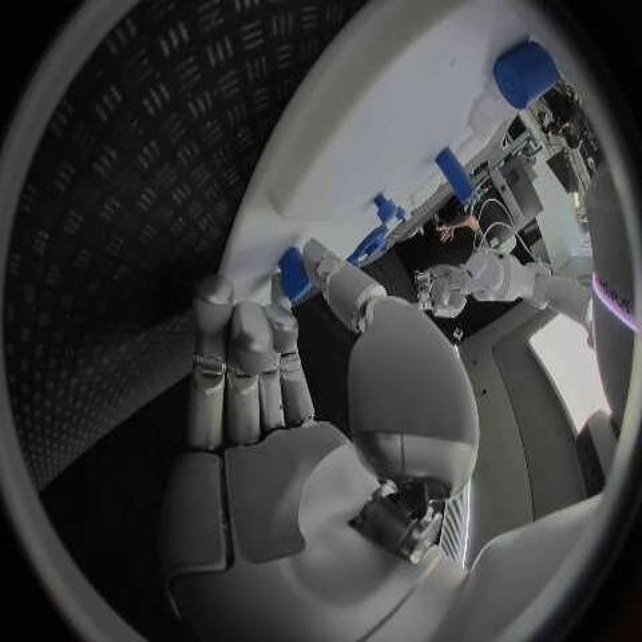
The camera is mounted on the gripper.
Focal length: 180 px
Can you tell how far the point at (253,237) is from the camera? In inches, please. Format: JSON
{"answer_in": 2.9}
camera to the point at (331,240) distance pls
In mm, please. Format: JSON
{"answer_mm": 151}
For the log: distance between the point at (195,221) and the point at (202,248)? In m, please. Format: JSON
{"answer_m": 0.013}
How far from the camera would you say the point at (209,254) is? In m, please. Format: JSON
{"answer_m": 0.069}
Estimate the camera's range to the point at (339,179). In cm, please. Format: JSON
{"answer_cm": 5.9}
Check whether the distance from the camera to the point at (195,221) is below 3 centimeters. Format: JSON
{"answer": false}
